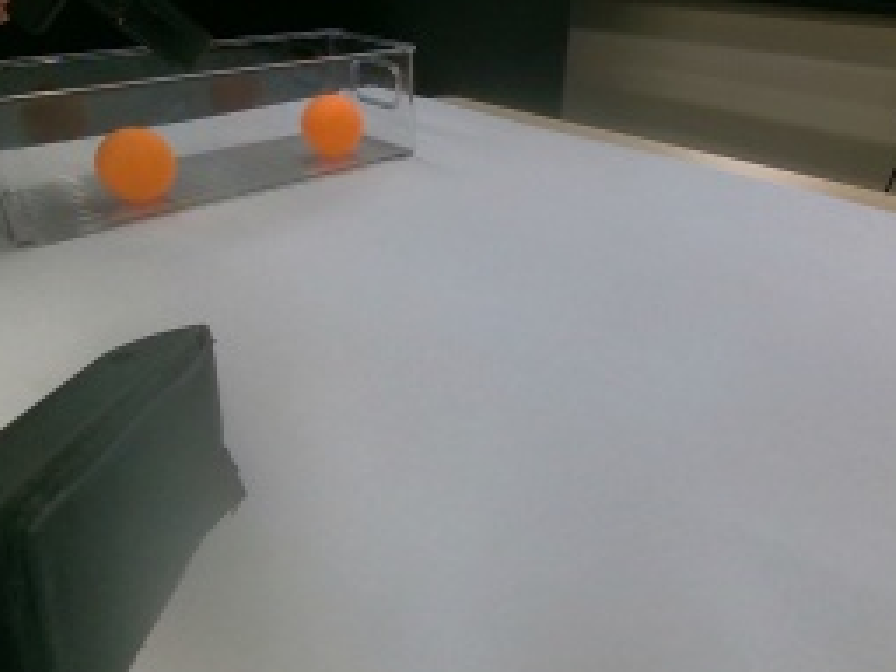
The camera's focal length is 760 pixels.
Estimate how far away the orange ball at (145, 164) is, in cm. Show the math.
Physical size ≈ 3.9 cm
Opposite edges: (96, 164), (176, 164)
Apparent size = 176 - 96 = 80 px
Depth = focal length * physical size / apparent size = 760 * 3.9 / 80 = 37.0 cm
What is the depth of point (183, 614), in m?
0.18
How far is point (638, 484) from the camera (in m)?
0.22
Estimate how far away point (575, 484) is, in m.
0.22
